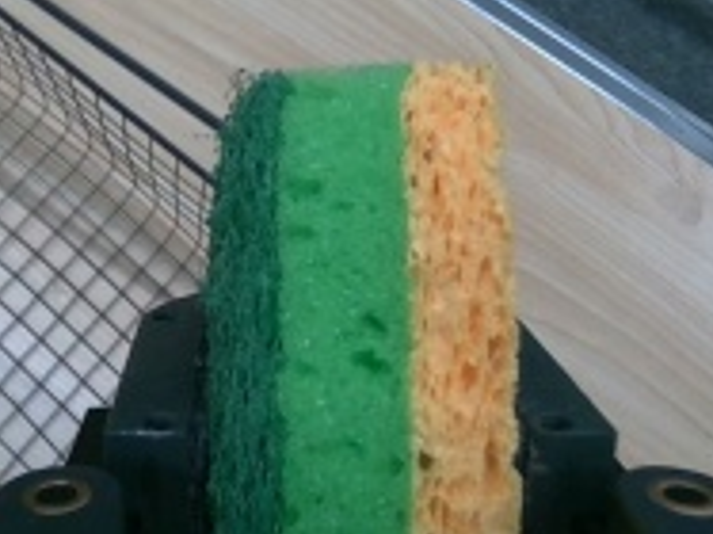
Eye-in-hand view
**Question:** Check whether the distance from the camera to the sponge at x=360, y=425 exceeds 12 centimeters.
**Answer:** no

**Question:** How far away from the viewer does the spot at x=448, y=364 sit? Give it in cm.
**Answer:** 7.0 centimeters

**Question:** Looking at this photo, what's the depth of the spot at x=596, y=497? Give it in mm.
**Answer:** 79 millimeters

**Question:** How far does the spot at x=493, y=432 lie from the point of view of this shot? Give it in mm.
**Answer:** 69 millimeters

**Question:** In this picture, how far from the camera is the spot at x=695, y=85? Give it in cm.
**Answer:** 130.5 centimeters

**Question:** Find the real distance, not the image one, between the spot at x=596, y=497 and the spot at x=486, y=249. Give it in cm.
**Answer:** 2.6 centimeters

